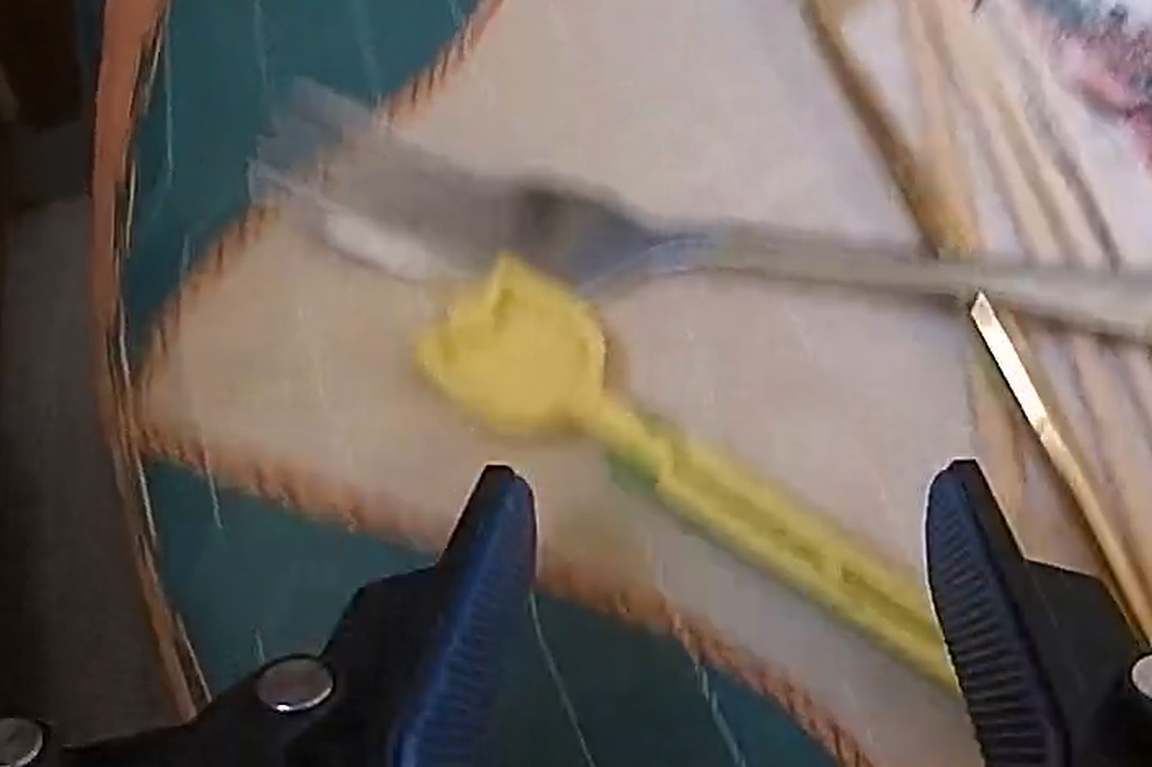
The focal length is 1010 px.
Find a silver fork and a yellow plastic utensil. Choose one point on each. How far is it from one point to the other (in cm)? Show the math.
Silver fork: pixel (394, 204), depth ≈ 15.7 cm
Yellow plastic utensil: pixel (521, 345), depth ≈ 14.9 cm
Offset in the image plane ≈ 3.1 cm
Depth offset = 15.7 − 14.9 = 0.8 cm
Straight-line distance = √(offset in the image plane² + depth offset²) = √(3.1² + 0.8²) = 3.2 cm
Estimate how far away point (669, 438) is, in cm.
14.8
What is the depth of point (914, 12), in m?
0.215
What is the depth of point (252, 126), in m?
0.157
